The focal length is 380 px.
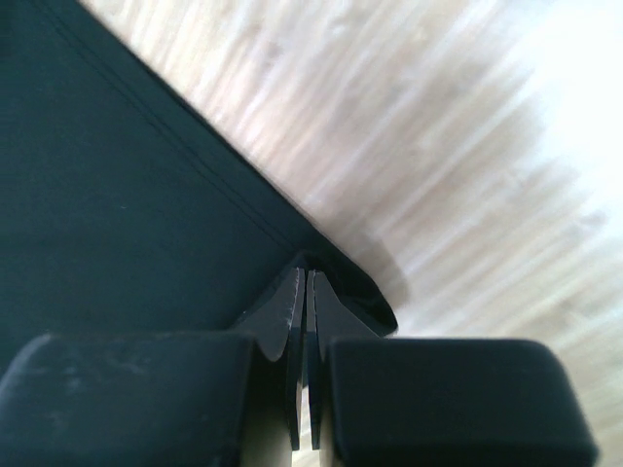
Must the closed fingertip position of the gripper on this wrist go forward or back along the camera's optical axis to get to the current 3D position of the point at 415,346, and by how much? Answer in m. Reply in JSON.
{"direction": "back", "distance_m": 0.115}

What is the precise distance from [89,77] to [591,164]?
23.8 centimetres

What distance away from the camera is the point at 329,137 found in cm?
16.7

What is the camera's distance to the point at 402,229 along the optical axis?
0.168 m

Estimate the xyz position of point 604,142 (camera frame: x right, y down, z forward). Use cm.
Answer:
(9.9, -3.1, 12.9)

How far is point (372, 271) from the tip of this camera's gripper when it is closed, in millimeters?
44

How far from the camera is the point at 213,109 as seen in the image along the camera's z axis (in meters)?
0.185

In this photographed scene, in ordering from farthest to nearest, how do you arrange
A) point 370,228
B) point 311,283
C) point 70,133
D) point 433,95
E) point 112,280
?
1. point 112,280
2. point 70,133
3. point 370,228
4. point 433,95
5. point 311,283

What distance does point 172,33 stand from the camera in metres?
0.179

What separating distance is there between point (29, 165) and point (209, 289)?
13.9 centimetres

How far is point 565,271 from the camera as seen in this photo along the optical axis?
0.484 ft

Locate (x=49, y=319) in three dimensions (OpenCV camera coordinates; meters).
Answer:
(-0.193, 0.063, 0.276)

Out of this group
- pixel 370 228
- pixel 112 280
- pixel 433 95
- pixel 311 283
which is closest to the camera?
pixel 311 283

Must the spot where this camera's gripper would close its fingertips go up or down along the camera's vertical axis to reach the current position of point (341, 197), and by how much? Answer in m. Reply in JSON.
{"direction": "up", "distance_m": 0.034}

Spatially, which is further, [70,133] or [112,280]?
[112,280]

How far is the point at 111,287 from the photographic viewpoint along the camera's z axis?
247 millimetres

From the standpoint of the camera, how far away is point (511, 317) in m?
0.162

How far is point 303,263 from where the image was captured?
188mm

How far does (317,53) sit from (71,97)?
0.485ft

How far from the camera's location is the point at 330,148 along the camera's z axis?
16.8 cm

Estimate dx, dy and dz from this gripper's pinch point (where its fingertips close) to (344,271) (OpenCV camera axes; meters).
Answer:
(0.018, 0.001, 0.035)

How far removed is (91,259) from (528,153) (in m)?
0.250

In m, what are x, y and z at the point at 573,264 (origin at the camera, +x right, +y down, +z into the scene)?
(0.100, 0.012, 0.145)

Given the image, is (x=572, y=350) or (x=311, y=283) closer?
(x=311, y=283)

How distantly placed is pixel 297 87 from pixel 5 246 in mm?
239

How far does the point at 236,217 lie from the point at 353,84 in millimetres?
90

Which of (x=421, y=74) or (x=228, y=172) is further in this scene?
(x=228, y=172)
